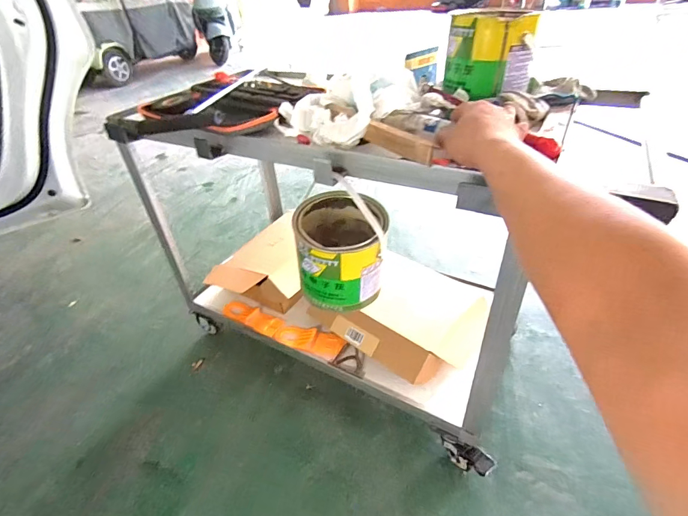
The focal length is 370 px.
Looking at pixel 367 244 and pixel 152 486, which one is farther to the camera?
pixel 152 486

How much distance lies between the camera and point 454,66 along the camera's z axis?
0.665 m

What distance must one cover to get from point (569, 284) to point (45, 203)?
4.600ft

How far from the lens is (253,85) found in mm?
825

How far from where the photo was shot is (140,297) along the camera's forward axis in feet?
4.532

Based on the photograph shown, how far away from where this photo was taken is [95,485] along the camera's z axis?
0.874 metres

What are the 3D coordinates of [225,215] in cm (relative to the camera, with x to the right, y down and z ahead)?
(-59.2, -21.1, 183.8)

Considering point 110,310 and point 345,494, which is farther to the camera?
point 110,310

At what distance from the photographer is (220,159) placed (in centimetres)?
226.2

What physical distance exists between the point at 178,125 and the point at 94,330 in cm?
103.1

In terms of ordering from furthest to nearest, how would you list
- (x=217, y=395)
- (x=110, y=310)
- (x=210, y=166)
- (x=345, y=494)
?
1. (x=210, y=166)
2. (x=110, y=310)
3. (x=217, y=395)
4. (x=345, y=494)

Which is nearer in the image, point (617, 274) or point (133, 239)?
point (617, 274)

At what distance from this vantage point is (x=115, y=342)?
49.21 inches

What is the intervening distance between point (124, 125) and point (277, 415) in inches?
31.35

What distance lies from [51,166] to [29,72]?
272 mm

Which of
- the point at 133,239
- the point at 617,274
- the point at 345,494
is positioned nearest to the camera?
the point at 617,274

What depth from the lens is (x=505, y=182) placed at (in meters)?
0.362

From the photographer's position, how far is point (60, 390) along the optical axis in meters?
1.091

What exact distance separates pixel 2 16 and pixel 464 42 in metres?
0.990

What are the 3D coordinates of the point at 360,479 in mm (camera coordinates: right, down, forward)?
(38, 509, 845)

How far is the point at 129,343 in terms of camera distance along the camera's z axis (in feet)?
4.041

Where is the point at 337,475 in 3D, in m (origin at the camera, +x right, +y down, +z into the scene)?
(-0.014, 0.504, 0.853)

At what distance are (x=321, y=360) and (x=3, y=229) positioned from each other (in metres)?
1.105
